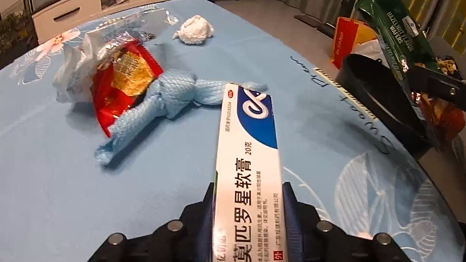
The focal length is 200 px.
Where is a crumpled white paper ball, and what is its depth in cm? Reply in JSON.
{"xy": [194, 31], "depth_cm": 22.7}
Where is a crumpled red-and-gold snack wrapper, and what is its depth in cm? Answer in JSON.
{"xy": [125, 80], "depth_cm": 15.7}
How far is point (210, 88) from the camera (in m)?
0.168
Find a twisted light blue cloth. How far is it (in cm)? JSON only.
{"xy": [158, 103], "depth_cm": 14.2}
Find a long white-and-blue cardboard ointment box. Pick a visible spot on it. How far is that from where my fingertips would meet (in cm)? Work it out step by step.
Where the fingertips would meet: at (248, 190), depth ≈ 13.1 cm
Long white-and-blue cardboard ointment box: at (247, 173), depth ≈ 11.6 cm
Ahead = object depth - fingertip depth = 11.6 - 13.1 = -1.5 cm
Right of the fingertips ≈ -0.1 cm
Down from the fingertips ≈ -1.4 cm
Total distance = √(ahead² + right² + down²) = √((-1.5)² + (-0.1)² + (-1.4)²) = 2.1 cm
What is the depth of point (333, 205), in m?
0.138
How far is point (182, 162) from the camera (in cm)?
13.9
